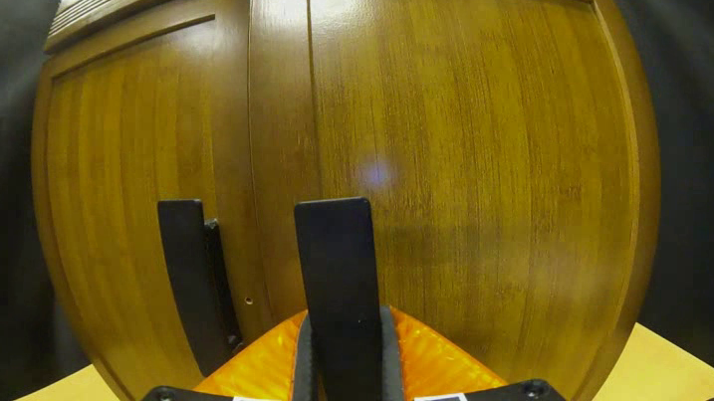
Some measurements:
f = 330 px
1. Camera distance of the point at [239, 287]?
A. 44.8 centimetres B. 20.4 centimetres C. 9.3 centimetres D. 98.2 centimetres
B.
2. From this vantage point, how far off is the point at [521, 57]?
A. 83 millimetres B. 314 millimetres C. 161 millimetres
C.
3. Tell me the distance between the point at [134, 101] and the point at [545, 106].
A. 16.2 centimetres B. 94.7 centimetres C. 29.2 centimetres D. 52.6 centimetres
C.
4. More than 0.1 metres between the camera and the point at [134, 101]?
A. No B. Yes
B.
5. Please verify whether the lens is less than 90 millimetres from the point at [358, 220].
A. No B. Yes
A.
